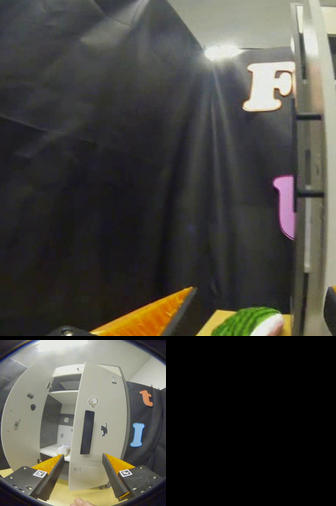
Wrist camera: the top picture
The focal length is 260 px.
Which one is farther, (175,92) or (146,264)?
(175,92)

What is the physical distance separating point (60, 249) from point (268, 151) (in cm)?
78.8

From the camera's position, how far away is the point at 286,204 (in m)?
0.835

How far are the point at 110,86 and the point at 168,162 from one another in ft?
1.062

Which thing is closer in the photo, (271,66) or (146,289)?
(146,289)

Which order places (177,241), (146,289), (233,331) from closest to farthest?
(233,331) < (146,289) < (177,241)

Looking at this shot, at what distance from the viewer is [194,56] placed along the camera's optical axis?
38.26 inches

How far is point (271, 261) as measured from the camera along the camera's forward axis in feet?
2.711

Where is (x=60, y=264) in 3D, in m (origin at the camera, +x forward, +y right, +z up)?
(0.457, -0.244, -0.209)

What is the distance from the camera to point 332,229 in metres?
0.181

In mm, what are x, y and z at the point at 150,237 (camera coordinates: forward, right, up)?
(685, -58, -215)

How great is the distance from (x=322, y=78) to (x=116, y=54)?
1.908 feet

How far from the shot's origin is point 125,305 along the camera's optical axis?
55.8 cm

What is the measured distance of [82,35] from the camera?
533mm

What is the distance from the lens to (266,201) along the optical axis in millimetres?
870

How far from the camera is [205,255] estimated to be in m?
0.857

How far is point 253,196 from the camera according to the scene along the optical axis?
0.893m

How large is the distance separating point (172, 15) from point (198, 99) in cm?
43.3

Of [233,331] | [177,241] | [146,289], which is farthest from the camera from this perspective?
[177,241]

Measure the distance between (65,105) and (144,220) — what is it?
1.280 ft

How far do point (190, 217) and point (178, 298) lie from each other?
712 millimetres

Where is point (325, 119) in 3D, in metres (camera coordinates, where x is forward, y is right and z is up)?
(0.201, 0.146, 0.056)

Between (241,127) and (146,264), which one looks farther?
(241,127)
